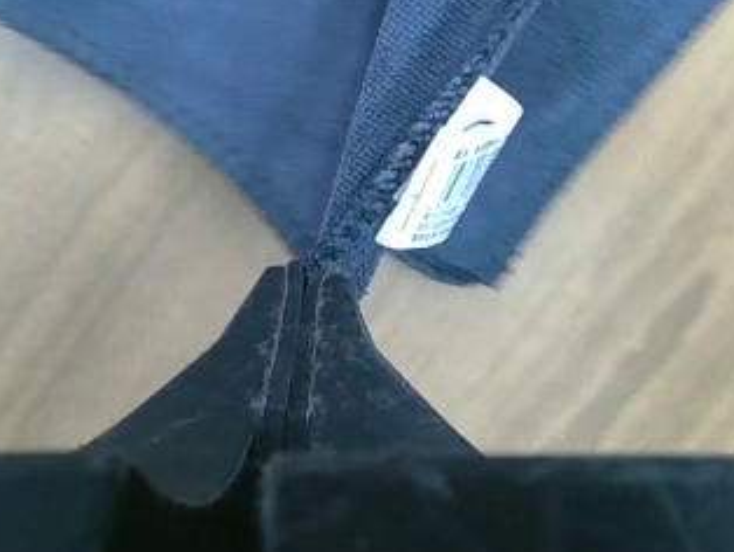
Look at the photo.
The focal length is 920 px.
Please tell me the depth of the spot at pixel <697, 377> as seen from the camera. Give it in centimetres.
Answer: 23.5
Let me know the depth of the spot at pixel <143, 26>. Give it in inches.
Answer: 7.5
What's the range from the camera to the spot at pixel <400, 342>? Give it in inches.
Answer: 8.9
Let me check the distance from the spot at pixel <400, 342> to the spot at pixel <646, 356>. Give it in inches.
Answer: 2.4
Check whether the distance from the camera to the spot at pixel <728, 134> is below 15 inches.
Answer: Yep.
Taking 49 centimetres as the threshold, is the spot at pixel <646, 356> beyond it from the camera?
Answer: Nope.
